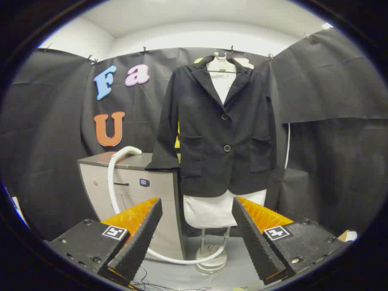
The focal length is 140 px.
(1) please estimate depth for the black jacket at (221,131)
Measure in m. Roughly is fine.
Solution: Looks like 0.50 m.
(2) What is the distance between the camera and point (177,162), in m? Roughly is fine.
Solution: Maybe 0.54 m.
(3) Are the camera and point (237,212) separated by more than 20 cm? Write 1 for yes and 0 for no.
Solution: 0
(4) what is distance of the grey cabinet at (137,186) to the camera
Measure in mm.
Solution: 538 mm or so.
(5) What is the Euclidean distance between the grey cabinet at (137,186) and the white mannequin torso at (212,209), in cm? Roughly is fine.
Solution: Roughly 34 cm in a straight line.
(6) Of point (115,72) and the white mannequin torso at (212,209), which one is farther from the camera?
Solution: Point (115,72) is further away.
